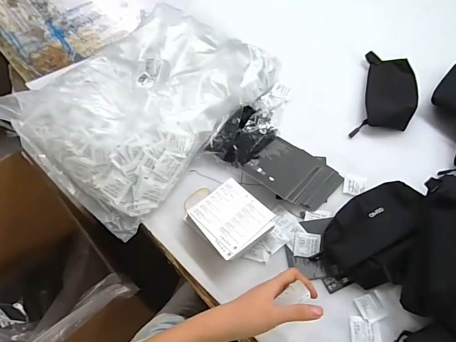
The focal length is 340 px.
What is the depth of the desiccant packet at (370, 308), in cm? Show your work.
Edge pixels: (365, 293), (378, 321)
Physical size ≈ 4.4 cm
Apparent size = √((378 − 365)² + (321 − 293)²) = 31 px
Depth = focal length × physical size / apparent size = 340 × 4.4 / 31 = 48.3 cm
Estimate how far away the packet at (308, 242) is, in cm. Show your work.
Edge pixels: (293, 244), (320, 244)
Physical size ≈ 4.2 cm
Apparent size = 320 − 293 = 27 px
Depth = focal length × physical size / apparent size = 340 × 4.2 / 27 = 52.9 cm
